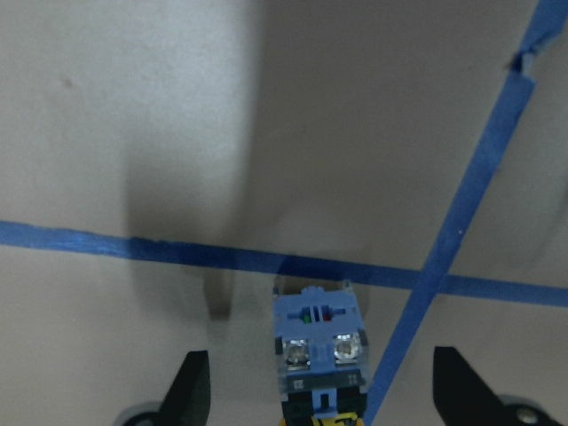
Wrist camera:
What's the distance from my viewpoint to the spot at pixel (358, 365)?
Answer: 0.138 m.
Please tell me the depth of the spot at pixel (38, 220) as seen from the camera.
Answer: 0.146 m.
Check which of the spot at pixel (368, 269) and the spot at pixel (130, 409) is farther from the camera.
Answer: The spot at pixel (130, 409).
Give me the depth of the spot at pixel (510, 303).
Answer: 0.180 m.
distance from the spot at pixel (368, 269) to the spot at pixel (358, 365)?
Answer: 0.041 m.
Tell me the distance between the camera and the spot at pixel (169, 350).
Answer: 0.182 m.
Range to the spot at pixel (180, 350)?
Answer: 0.182 m.
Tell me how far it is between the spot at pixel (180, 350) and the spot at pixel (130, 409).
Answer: 0.050 m.
